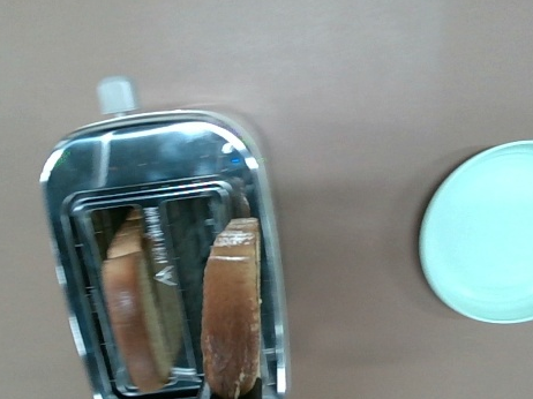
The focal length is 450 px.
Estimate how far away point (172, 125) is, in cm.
28.2
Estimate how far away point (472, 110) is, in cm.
45.2
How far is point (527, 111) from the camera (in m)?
0.451
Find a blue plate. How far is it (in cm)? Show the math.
Pixel: (520, 227)
Edges: (519, 142), (519, 321)
Size in pixels = 321 − 142 = 179 px
Real size ≈ 19.7 cm
Distance = focal length × real size ÷ size in pixels = 450 × 19.7 ÷ 179 = 49.5 cm
